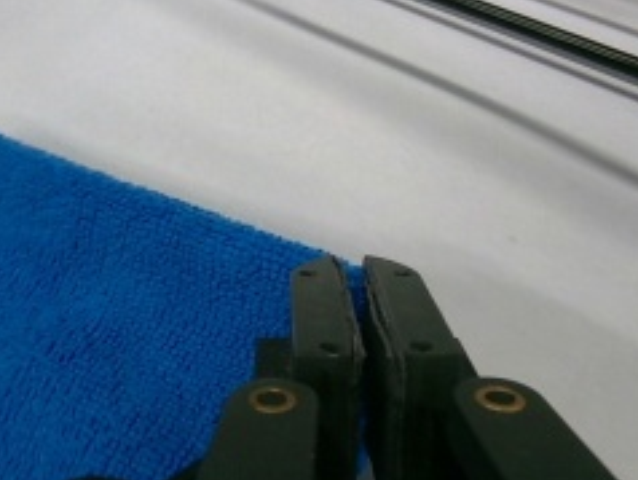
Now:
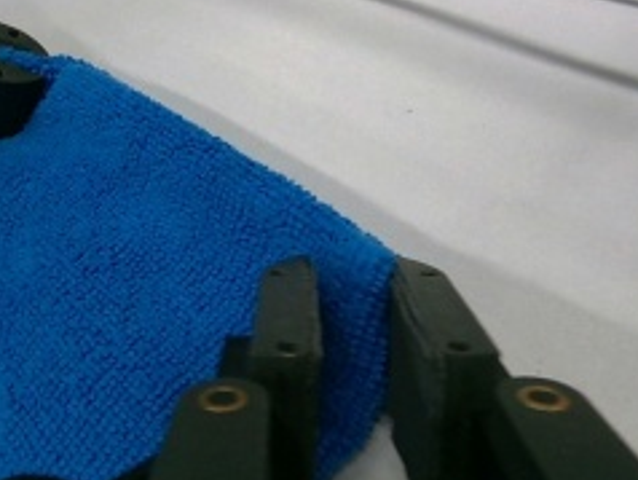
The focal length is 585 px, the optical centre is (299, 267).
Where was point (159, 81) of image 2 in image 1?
[223, 165]
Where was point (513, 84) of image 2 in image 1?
[625, 220]
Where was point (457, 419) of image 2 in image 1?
on the gripper
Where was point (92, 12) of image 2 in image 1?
[139, 70]
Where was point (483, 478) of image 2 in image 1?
on the gripper
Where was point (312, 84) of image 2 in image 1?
[400, 191]
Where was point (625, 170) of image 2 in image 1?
out of view
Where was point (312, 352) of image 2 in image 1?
on the gripper
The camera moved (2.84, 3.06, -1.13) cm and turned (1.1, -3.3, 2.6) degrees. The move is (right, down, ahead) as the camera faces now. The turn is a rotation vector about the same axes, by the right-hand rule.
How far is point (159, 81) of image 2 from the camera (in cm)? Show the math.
Same point in image 1: (223, 165)
Lens distortion: small
With the camera's turn undone = (223, 165) rotated by (-1.1, 3.3, -2.6) degrees = (253, 180)
Disparity in y = 180 - 81 = 99 px
Pixels from centre = 180 - 267 = -87 px
Depth = (focal length * move down - pixels from centre * move ahead) / disparity = (585 * 3.06 - (-87) * (-1.13)) / 99 = (1790.1 - 98.31) / 99 = 1691.79 / 99 = 17.1 cm
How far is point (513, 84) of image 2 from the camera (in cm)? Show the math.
Same point in image 1: (625, 220)
Lens distortion: small
With the camera's turn undone = (625, 220) rotated by (-1.1, 3.3, -2.6) degrees = (668, 214)
Disparity in x = 668 - 513 = 155 px
Pixels from centre = 668 - 299 = 369 px
Depth = (focal length * move right - pixels from centre * move ahead) / disparity = (585 * 2.84 - 369 * (-1.13)) / 155 = (1661.4 - (-416.97)) / 155 = 2078.37 / 155 = 13.4 cm
